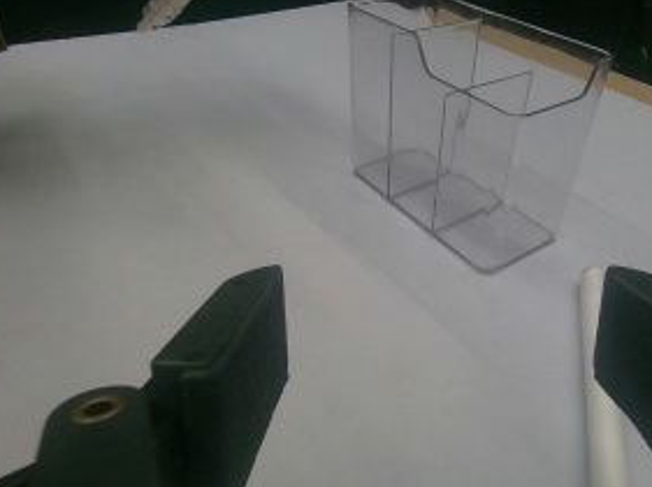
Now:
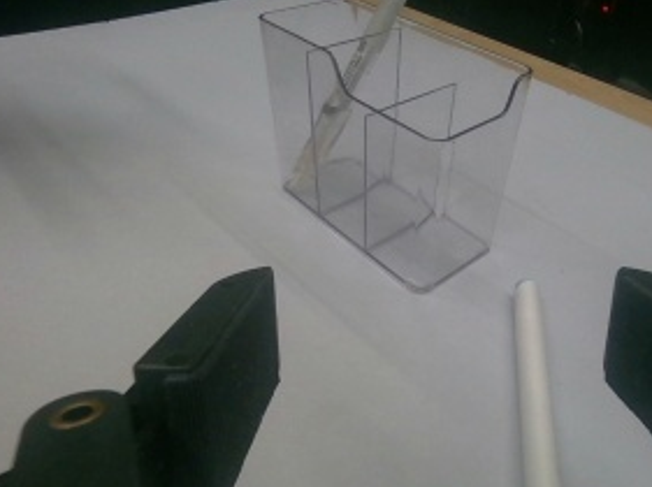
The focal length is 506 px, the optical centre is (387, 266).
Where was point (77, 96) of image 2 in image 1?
[167, 85]
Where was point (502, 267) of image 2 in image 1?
[567, 257]
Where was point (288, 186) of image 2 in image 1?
[359, 171]
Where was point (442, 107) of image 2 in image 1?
[517, 94]
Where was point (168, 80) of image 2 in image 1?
[248, 74]
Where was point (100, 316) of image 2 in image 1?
[183, 274]
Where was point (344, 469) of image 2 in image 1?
[407, 427]
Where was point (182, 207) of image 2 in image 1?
[259, 185]
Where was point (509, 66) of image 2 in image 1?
[589, 53]
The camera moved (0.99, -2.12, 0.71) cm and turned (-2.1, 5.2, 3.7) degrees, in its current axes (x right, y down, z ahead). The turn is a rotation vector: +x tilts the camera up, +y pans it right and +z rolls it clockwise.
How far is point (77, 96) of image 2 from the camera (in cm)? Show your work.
Match in image 1: (167, 85)
Lens distortion: small
Without the rotation = (167, 85) rotated by (2.1, -5.2, -3.7) degrees = (94, 72)
Disparity in y = 72 - 96 = -24 px
Pixels from centre = 72 - 266 = -194 px
Depth = (focal length · move down - pixels from centre · move ahead) / disparity = (506 · (-2.12) - (-194) · 0.71) / (-24) = (-1072.72 - (-137.74)) / (-24) = -934.98 / (-24) = 39.0 cm
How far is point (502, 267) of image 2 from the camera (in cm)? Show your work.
Match in image 1: (567, 257)
Lens distortion: small
Without the rotation = (567, 257) rotated by (2.1, -5.2, -3.7) degrees = (516, 229)
Disparity in y = 229 - 267 = -38 px
Pixels from centre = 229 - 266 = -37 px
Depth = (focal length · move down - pixels from centre · move ahead) / disparity = (506 · (-2.12) - (-37) · 0.71) / (-38) = (-1072.72 - (-26.27)) / (-38) = -1046.45 / (-38) = 27.5 cm
